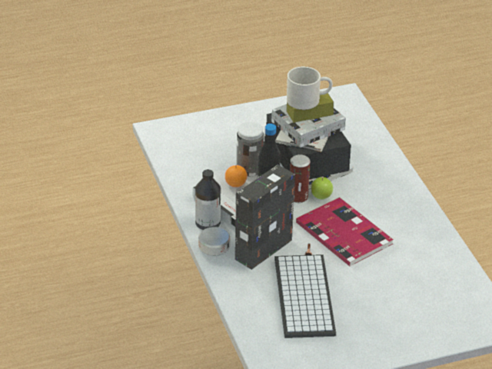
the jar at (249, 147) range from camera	4.28 m.
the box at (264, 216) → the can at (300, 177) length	0.27 m.
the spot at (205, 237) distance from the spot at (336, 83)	2.02 m.
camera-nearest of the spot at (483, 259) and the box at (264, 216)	The box at (264, 216).
